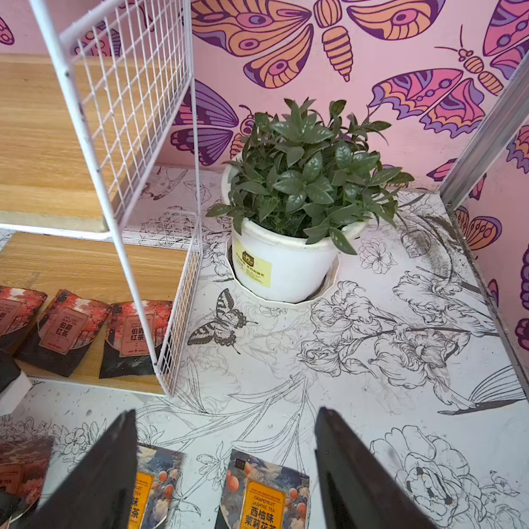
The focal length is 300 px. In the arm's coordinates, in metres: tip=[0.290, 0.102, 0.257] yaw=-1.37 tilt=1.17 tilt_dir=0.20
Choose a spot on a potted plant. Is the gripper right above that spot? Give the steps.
Potted plant: at (306, 180)
Where the gripper would land: (224, 497)
Offset right in the picture ≈ 0.065 m
Offset up in the picture ≈ 0.190 m
Picture right, in the arm's axes = (cos(yaw), sin(yaw)) = (cos(-1.37), sin(-1.37)) = (0.199, -0.980)
Picture up, in the arm's axes = (-sin(yaw), cos(yaw)) = (0.980, 0.199)
Move = offset right × picture right + offset up × picture up = 0.065 × (0.199, -0.980) + 0.190 × (0.980, 0.199) = (0.199, -0.026) m
Target = tip + move = (0.290, 0.102) + (0.199, -0.026) = (0.489, 0.076) m
Length of the move = √(0.199² + (-0.026)²) = 0.201 m
Lined up (within 0.02 m)? 0.201 ≥ 0.02, so no
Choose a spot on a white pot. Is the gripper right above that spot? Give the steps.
White pot: at (283, 267)
Where the gripper would land: (224, 497)
Offset right in the picture ≈ 0.061 m
Offset up in the picture ≈ 0.186 m
Picture right, in the arm's axes = (cos(yaw), sin(yaw)) = (cos(-1.37), sin(-1.37)) = (0.199, -0.980)
Picture up, in the arm's axes = (-sin(yaw), cos(yaw)) = (0.980, 0.199)
Move = offset right × picture right + offset up × picture up = 0.061 × (0.199, -0.980) + 0.186 × (0.980, 0.199) = (0.194, -0.023) m
Target = tip + move = (0.290, 0.102) + (0.194, -0.023) = (0.484, 0.079) m
Length of the move = √(0.194² + (-0.023)²) = 0.195 m
Lined up (within 0.02 m)? 0.195 ≥ 0.02, so no
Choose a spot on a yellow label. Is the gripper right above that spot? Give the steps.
Yellow label: at (253, 267)
Where the gripper would land: (224, 497)
Offset right in the picture ≈ 0.031 m
Offset up in the picture ≈ 0.203 m
Picture right, in the arm's axes = (cos(yaw), sin(yaw)) = (cos(-1.37), sin(-1.37)) = (0.199, -0.980)
Picture up, in the arm's axes = (-sin(yaw), cos(yaw)) = (0.980, 0.199)
Move = offset right × picture right + offset up × picture up = 0.031 × (0.199, -0.980) + 0.203 × (0.980, 0.199) = (0.205, 0.010) m
Target = tip + move = (0.290, 0.102) + (0.205, 0.010) = (0.495, 0.112) m
Length of the move = √(0.205² + 0.010²) = 0.205 m
Lined up (within 0.02 m)? 0.205 ≥ 0.02, so no
